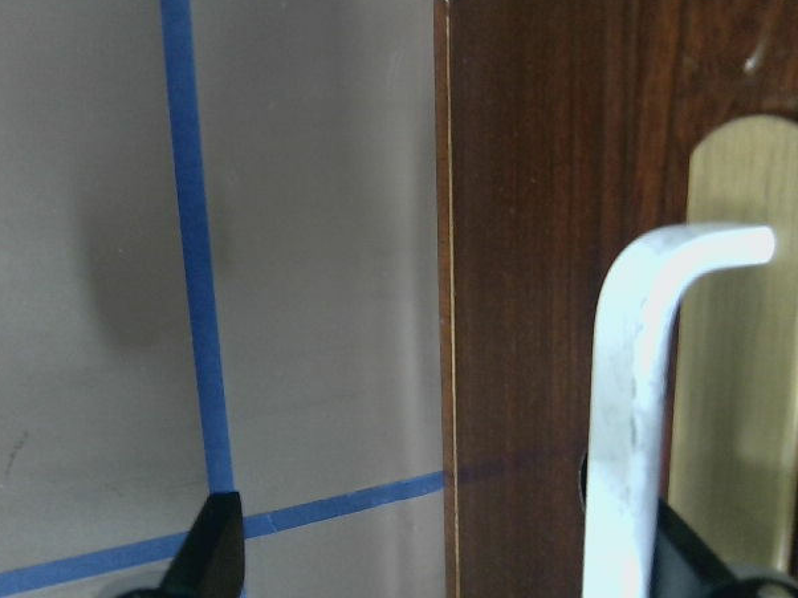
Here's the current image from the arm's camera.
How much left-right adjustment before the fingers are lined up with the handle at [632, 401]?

3.7 cm right or so.

